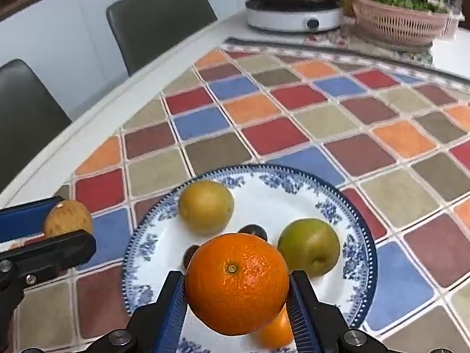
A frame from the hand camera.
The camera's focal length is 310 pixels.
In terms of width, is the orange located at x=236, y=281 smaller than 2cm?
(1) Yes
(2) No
2

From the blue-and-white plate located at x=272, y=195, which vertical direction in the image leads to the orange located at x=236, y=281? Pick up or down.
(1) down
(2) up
1

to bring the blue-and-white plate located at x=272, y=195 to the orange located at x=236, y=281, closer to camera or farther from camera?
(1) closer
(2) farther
1

